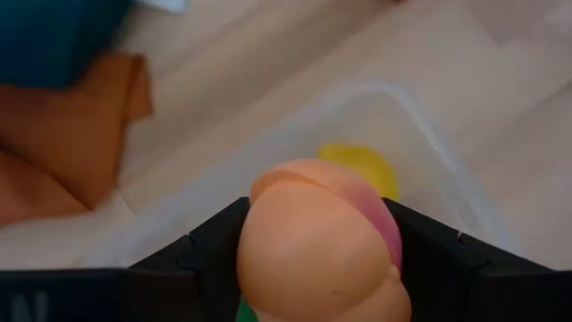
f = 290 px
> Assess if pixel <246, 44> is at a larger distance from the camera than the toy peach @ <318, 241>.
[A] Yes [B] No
A
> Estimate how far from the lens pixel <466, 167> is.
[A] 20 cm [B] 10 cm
A
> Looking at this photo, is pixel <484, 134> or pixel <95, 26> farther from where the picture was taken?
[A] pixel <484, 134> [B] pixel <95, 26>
A
